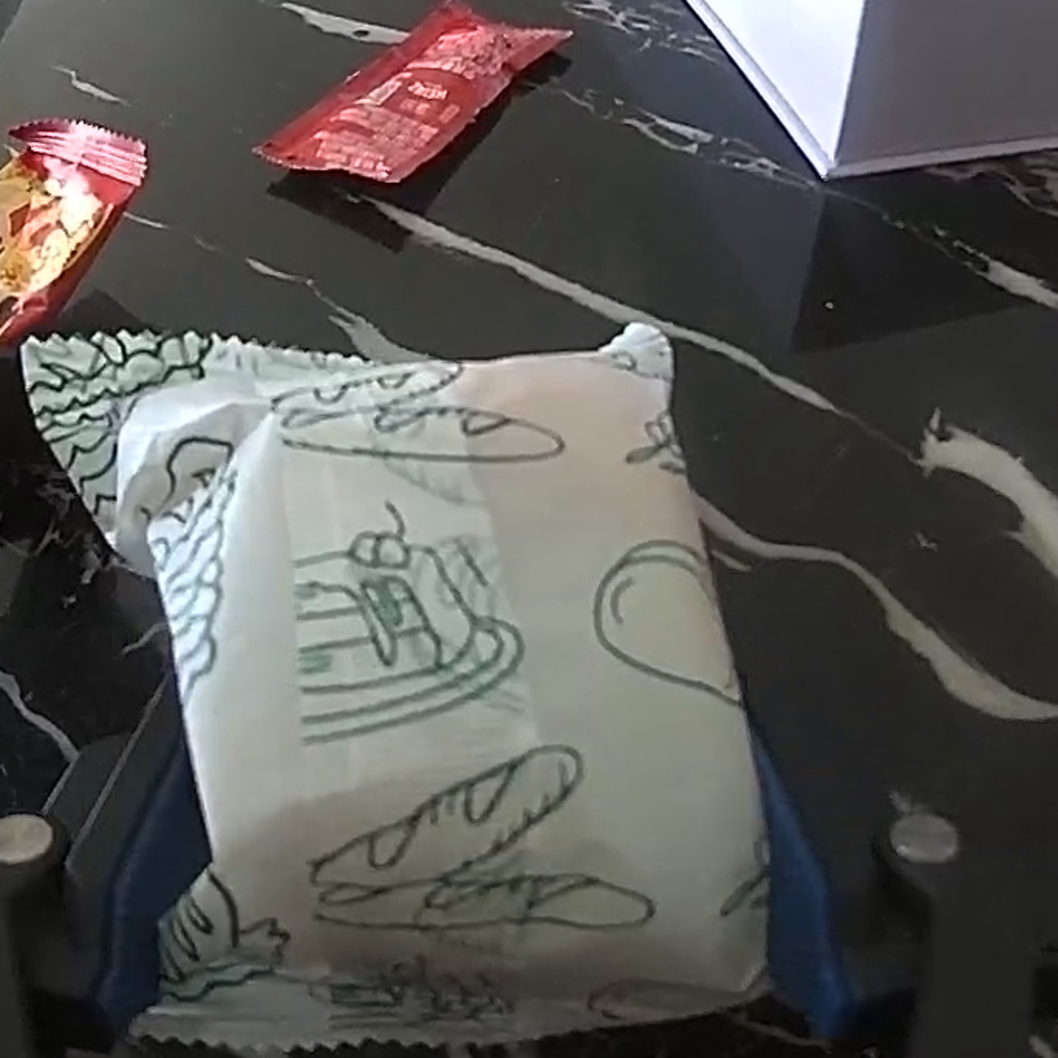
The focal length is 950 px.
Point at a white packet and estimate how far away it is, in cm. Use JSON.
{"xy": [461, 698], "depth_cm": 8.5}
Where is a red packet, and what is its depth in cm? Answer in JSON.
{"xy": [393, 112], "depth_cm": 20.4}
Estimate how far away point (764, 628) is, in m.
0.132
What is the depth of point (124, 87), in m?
0.240
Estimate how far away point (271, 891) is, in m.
0.077
